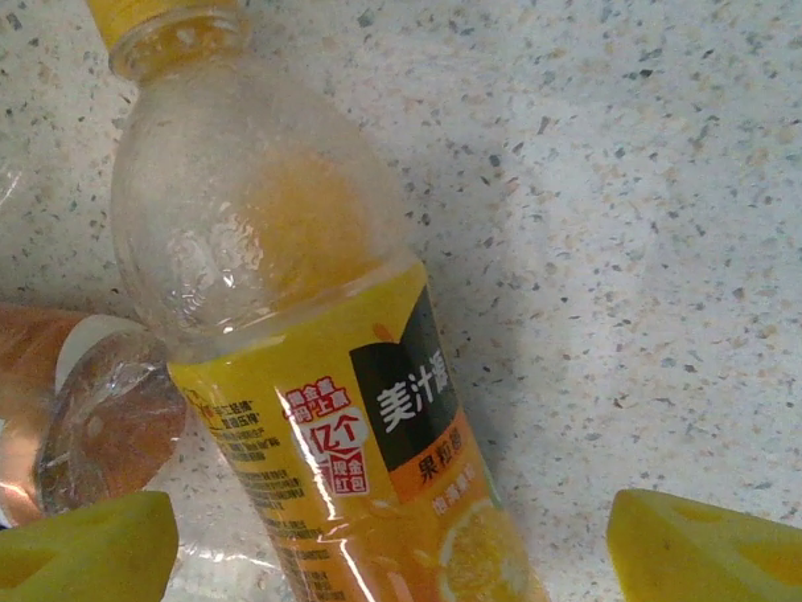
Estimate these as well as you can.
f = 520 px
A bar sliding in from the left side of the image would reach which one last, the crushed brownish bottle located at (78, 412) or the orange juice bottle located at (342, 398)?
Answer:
the orange juice bottle
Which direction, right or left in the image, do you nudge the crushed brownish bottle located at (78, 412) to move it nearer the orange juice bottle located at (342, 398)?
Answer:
right
